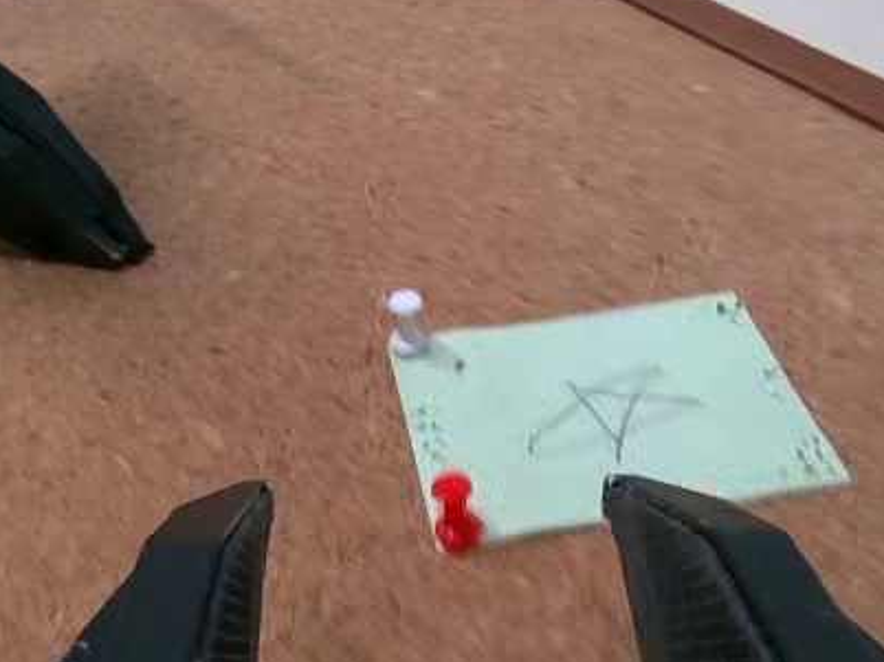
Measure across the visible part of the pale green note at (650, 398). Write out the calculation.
True size ~ 7.6 cm
Edge pixels: (410, 439), (785, 376)
Apparent size = sqrt((785 - 410)**2 + (439 - 376)**2) = 380 px
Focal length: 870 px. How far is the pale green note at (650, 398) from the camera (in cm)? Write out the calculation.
Distance = focal length * true size / apparent size = 870 * 7.6 / 380 = 17.4 cm
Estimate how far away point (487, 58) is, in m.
0.255
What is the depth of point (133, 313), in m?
0.192
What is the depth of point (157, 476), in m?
0.164
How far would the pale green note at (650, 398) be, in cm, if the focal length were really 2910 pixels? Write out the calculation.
Distance = focal length * true size / apparent size = 2910 * 7.6 / 380 = 58.2 cm
